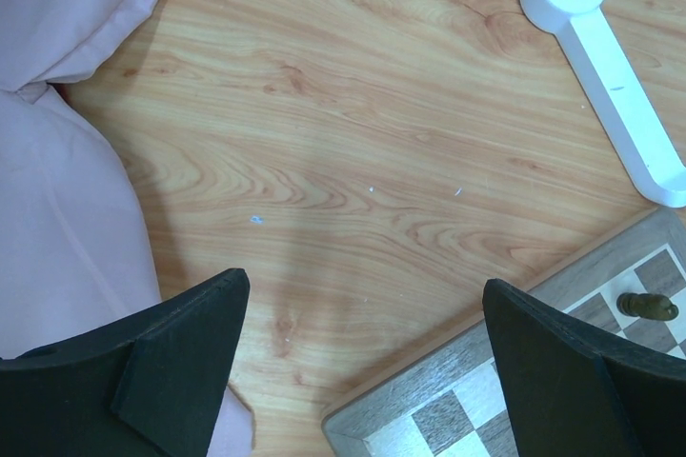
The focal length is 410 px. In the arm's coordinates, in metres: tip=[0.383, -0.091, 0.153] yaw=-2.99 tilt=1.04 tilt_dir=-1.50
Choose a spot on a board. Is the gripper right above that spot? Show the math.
Board: pixel (427, 409)
Where the gripper would land: (340, 291)
Offset right in the picture ≈ 0.054 m
Offset up in the picture ≈ -0.074 m
Picture right, in the arm's axes = (cos(yaw), sin(yaw)) = (cos(-2.99), sin(-2.99)) = (-0.989, -0.151)
Picture up, in the arm's axes = (-sin(yaw), cos(yaw)) = (0.151, -0.989)
Move = offset right × picture right + offset up × picture up = 0.054 × (-0.989, -0.151) + (-0.074) × (0.151, -0.989) = (-0.065, 0.065) m
Goal = tip + move = (0.383, -0.091) + (-0.065, 0.065) = (0.318, -0.026) m
Length of the move = √((-0.065)² + 0.065²) = 0.092 m
Lined up (within 0.02 m)? 0.092 ≥ 0.02, so no
